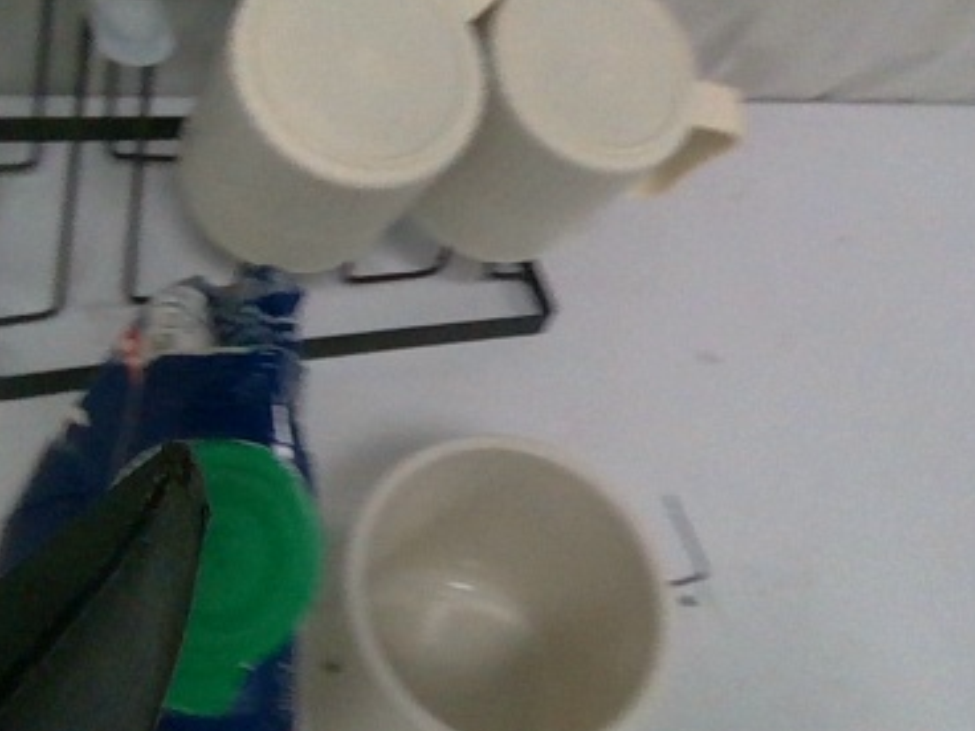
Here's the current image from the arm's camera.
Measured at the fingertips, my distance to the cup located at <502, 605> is 28.5 centimetres.
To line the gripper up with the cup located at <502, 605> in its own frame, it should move 1.5 centimetres left and 22.4 centimetres down.
